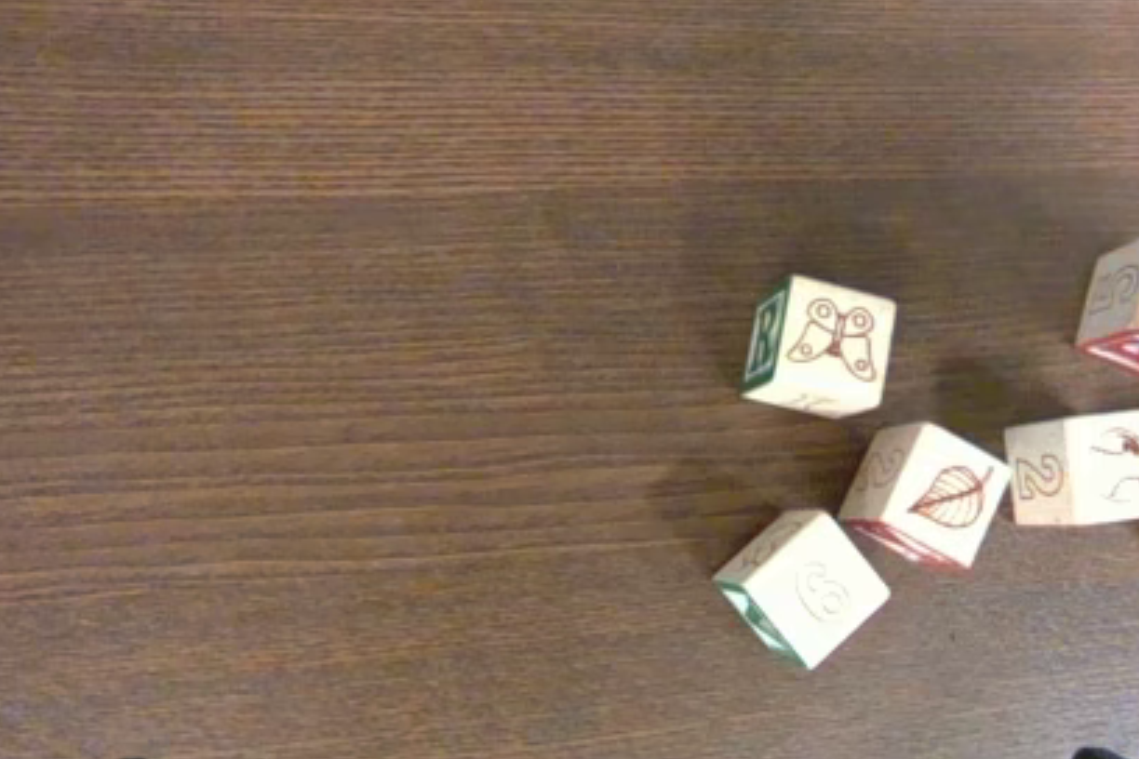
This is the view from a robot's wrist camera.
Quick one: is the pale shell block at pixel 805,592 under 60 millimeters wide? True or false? True
